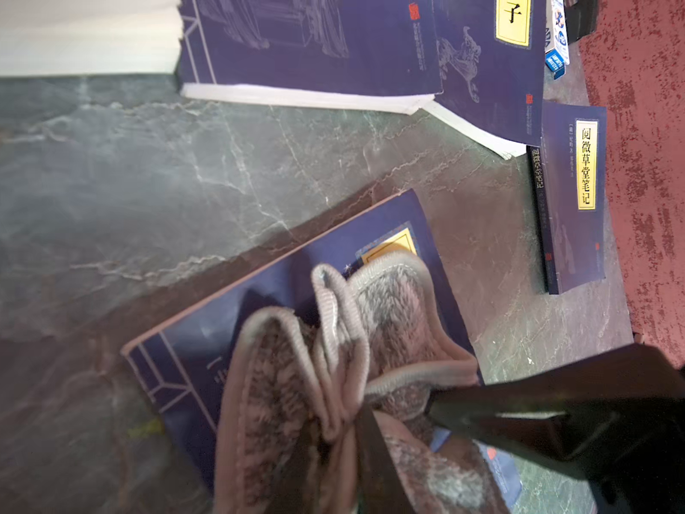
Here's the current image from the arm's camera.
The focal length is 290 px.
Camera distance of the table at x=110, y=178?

8.6cm.

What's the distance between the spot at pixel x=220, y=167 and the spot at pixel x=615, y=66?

66.4cm.

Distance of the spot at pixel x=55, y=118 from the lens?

8.0cm.

